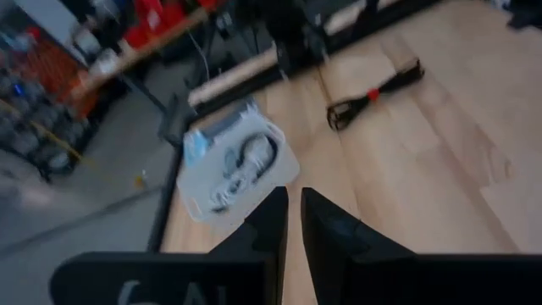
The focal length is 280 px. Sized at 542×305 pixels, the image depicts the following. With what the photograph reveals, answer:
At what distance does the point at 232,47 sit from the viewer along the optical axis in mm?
2903

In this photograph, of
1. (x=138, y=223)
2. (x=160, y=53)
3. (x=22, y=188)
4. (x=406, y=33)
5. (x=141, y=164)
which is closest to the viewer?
(x=406, y=33)

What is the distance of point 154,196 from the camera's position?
2096 millimetres

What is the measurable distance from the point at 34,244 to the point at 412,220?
11.233ft

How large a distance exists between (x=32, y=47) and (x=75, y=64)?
47.8cm

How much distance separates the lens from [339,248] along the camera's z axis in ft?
0.213

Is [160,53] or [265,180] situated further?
[160,53]

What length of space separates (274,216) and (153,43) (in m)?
2.272

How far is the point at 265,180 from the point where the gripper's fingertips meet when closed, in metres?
0.331

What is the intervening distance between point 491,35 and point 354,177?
34.2 centimetres

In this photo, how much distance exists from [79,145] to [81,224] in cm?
156.4

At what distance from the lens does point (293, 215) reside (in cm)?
43.3

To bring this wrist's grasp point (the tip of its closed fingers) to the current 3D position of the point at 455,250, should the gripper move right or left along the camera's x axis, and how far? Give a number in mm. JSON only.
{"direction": "right", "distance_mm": 193}

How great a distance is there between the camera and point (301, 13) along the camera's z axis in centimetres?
59.6

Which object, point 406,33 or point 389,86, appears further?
point 406,33

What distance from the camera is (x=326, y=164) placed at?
1.512ft

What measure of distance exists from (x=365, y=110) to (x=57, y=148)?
4.040 meters

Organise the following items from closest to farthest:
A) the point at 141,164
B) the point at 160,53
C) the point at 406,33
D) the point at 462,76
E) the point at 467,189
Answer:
the point at 467,189 < the point at 462,76 < the point at 406,33 < the point at 141,164 < the point at 160,53

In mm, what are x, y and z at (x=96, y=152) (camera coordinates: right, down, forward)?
(-2116, -22, 3255)

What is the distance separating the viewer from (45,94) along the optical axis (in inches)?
131.88

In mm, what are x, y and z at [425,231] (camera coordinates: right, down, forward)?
(184, 93, 328)

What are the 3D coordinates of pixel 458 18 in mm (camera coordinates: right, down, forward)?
(358, -263, 522)

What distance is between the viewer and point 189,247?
497 mm

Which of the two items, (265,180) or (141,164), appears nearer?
(265,180)

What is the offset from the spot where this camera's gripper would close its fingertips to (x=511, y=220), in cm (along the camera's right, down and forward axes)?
(24.9, 5.2, 18.5)

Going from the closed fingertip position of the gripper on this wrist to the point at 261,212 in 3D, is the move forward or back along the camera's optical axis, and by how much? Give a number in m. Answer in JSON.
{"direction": "back", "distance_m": 0.029}

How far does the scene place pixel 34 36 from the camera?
345.1cm
